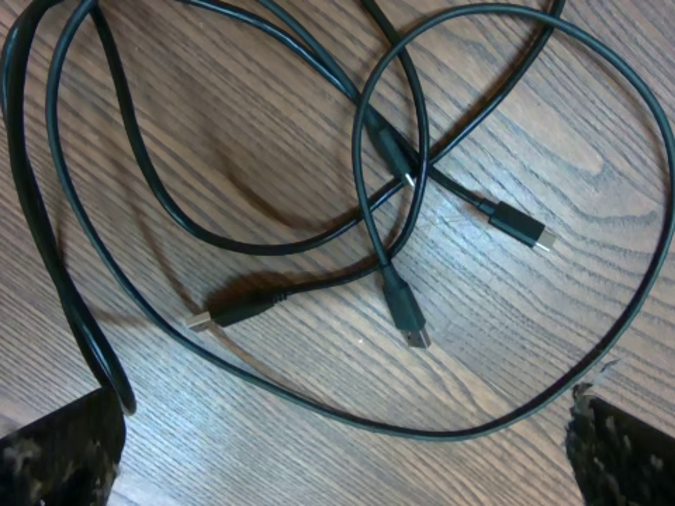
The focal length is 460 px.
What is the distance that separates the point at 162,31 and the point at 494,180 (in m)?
0.166

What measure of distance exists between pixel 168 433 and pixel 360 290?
12.9 centimetres

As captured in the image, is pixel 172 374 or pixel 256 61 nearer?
pixel 256 61

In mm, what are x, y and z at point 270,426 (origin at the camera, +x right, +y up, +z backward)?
(-36, -93, -245)

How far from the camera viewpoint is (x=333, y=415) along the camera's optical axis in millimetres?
240

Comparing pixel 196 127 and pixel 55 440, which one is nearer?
pixel 55 440

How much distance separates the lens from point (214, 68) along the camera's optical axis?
0.206m

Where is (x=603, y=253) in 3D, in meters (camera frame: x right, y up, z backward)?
(0.135, 0.000, -0.226)

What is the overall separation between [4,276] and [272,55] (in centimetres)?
16.8

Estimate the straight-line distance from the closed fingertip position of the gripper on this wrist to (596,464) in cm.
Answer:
4.8

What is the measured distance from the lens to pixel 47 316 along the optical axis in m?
0.230

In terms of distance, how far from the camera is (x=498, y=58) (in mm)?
206

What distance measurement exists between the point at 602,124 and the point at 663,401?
156 millimetres

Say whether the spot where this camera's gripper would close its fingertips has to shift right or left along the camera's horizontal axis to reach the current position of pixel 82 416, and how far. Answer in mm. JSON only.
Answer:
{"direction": "left", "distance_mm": 48}

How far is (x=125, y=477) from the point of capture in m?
0.250

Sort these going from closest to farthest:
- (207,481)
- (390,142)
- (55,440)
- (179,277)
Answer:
(55,440) → (390,142) → (179,277) → (207,481)

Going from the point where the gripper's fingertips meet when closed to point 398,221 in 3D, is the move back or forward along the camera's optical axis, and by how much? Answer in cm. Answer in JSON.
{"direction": "forward", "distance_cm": 12.6}

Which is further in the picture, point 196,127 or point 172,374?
point 172,374

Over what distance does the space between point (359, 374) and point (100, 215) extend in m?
0.150

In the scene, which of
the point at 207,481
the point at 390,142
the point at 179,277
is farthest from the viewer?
the point at 207,481

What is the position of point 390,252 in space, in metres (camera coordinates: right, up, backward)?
(0.025, 0.000, -0.217)

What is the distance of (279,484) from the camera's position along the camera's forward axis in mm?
252

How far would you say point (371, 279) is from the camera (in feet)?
0.747

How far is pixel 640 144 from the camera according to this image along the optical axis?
0.215 meters

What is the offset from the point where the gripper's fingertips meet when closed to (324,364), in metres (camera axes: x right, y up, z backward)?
(-0.009, -0.024, -0.142)

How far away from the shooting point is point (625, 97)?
210 millimetres

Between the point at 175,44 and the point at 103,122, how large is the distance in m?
0.049
